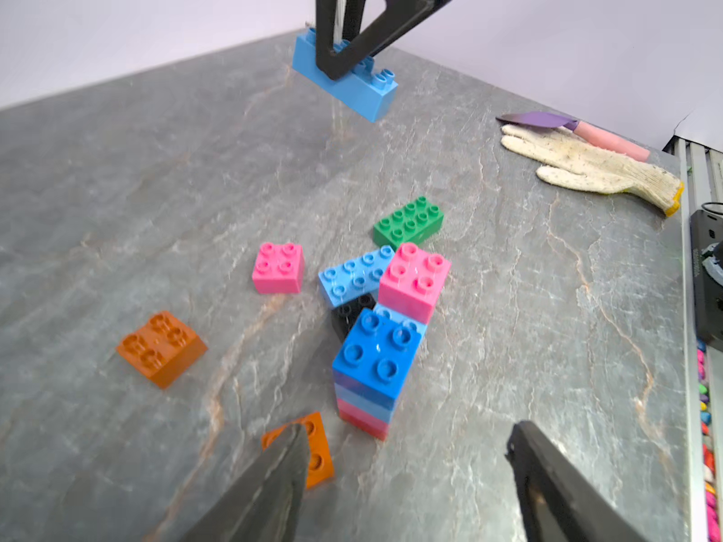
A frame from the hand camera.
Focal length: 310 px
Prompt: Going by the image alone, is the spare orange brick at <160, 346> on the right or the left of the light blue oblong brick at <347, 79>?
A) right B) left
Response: B

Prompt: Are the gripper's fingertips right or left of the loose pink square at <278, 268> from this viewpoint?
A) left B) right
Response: B

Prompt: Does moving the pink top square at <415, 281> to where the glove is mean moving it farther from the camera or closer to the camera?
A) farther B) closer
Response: A

